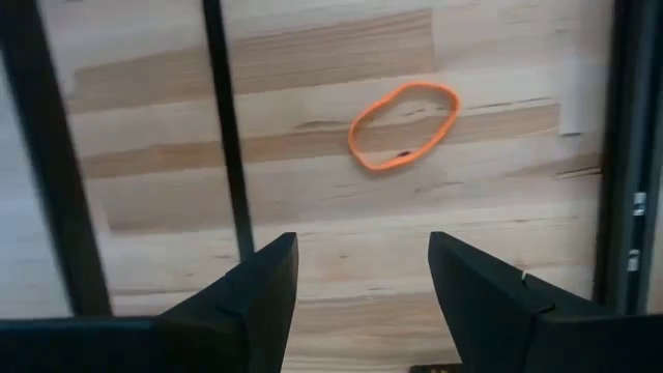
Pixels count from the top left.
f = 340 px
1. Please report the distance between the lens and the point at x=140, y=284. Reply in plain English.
Close to 24.5cm.
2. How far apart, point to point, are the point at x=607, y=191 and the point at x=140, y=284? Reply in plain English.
Approximately 32.3cm.
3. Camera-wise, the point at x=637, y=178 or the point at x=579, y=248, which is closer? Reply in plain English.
The point at x=637, y=178, I think.
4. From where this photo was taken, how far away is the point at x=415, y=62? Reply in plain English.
The depth is 19.9cm.
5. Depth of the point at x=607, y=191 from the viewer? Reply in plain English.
About 20.7cm from the camera.
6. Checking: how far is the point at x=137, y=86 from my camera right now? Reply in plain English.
21.0cm.
